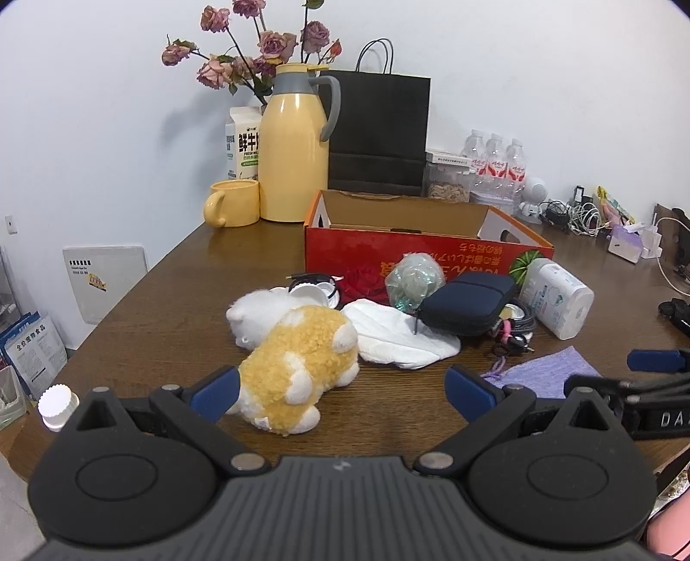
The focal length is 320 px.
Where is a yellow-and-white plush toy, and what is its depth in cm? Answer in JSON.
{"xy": [307, 355], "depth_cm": 20.3}
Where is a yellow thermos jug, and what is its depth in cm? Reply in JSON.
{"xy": [296, 131], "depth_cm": 52.9}
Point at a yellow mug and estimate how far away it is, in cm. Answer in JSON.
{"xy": [231, 205], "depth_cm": 55.7}
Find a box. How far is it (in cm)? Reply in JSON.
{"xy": [391, 221], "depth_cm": 58.1}
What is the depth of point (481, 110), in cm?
72.5
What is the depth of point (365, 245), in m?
0.36
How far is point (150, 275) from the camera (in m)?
0.39
